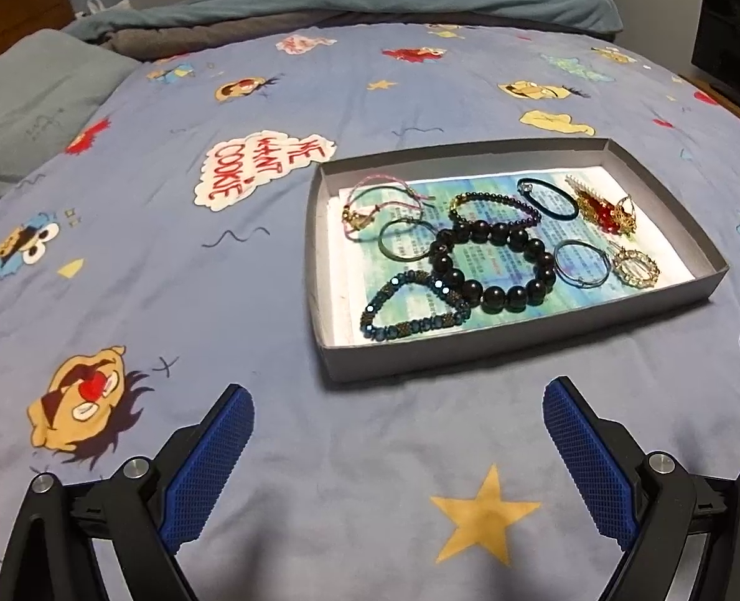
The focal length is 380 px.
Operator: How far is the point at [688, 63] from me, looking through this camera?
[A] 64cm
[B] 103cm
[C] 40cm
[D] 164cm
Robot: B
Operator: What is the distance between the camera and the point at [110, 145]?
[A] 45cm
[B] 86cm
Robot: A
Operator: Would the point at [651, 188] be more than 10cm from the camera in this shot?
[A] Yes
[B] No
Robot: A
Operator: Which one is more distant from the lens: the point at [673, 427] or the point at [89, 366]?
[A] the point at [89, 366]
[B] the point at [673, 427]
Robot: A
Operator: Who's closer to the camera, the point at [379, 320] or the point at [350, 73]?
[A] the point at [350, 73]
[B] the point at [379, 320]
Robot: B
